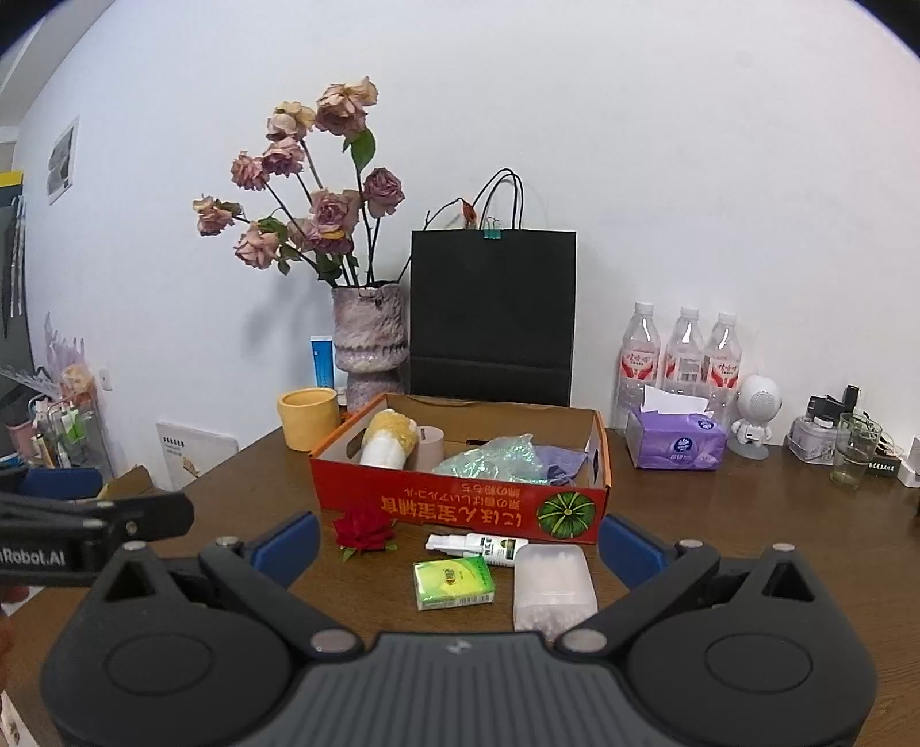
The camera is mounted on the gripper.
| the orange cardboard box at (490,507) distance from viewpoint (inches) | 17 |
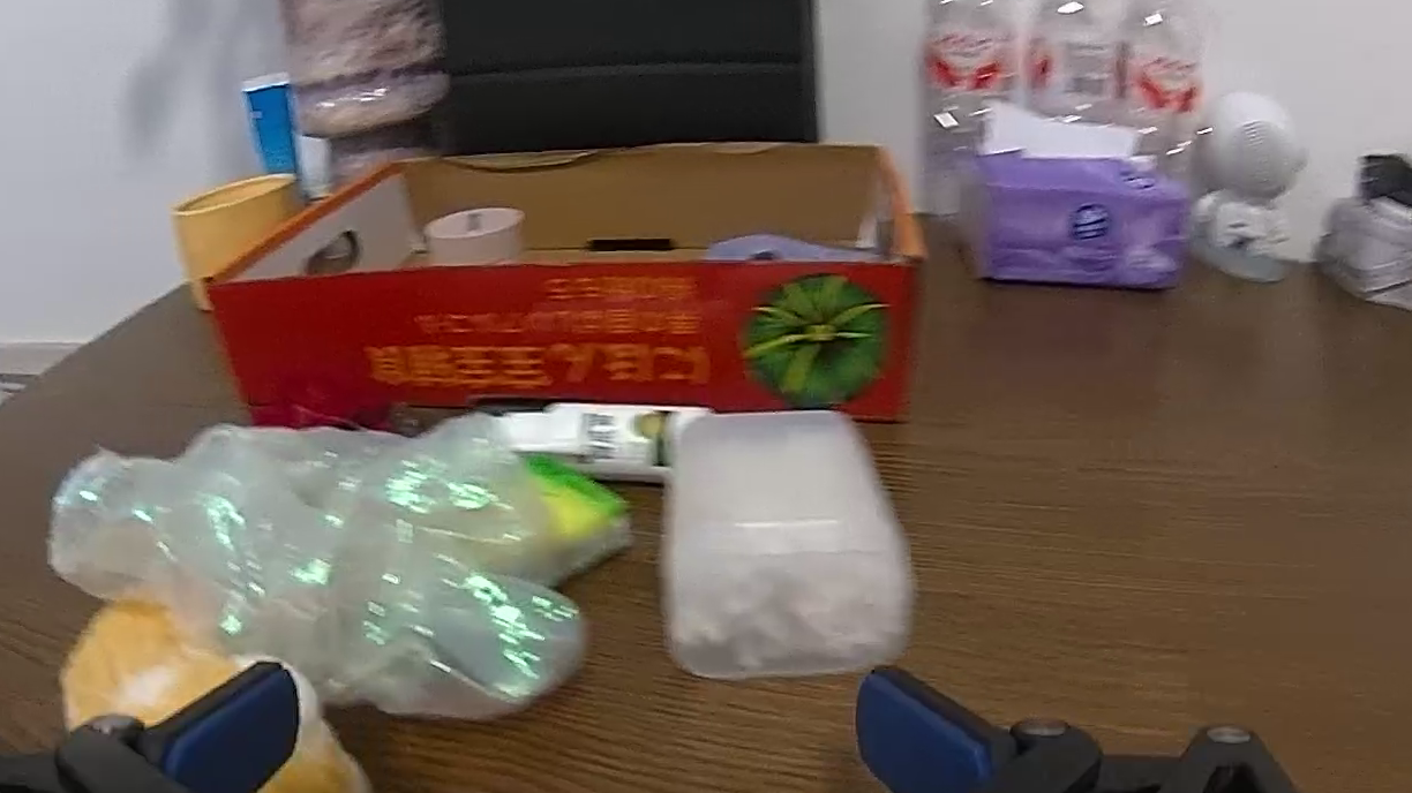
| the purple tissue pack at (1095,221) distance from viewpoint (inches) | 17 |
